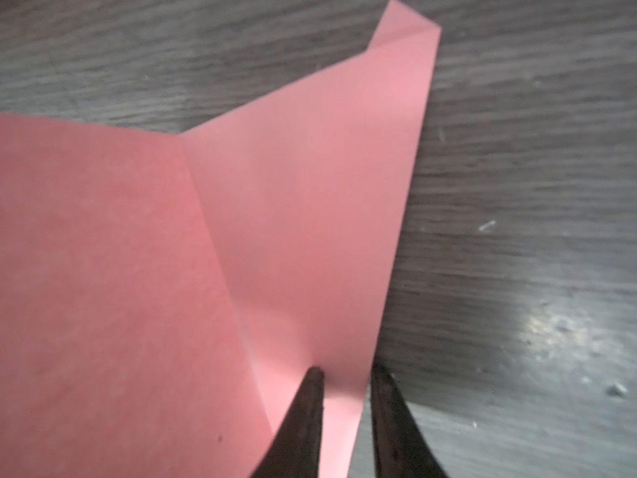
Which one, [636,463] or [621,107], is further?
[636,463]

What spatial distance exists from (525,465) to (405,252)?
76 millimetres

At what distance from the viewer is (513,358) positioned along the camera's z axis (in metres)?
0.073

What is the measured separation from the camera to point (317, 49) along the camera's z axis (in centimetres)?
6.8

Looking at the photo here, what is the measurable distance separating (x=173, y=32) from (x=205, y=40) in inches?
0.46

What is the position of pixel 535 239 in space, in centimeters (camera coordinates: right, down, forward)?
(5.3, 0.0, 6.1)

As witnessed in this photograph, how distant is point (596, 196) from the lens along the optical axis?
0.177ft

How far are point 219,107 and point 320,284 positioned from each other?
6.0 centimetres

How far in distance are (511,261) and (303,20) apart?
78 millimetres

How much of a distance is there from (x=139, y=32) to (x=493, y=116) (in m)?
0.105

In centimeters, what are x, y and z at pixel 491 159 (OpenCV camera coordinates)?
(4.1, -1.8, 6.0)

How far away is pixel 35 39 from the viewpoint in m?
0.106

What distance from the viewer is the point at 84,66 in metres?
0.101

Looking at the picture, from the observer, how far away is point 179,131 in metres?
0.093

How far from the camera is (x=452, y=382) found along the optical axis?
0.083m

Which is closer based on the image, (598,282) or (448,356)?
(598,282)

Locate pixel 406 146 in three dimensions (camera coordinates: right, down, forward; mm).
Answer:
(23, -22, 66)

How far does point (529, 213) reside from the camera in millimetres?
60

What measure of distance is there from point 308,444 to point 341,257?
1.76 inches

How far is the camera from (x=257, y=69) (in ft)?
0.249
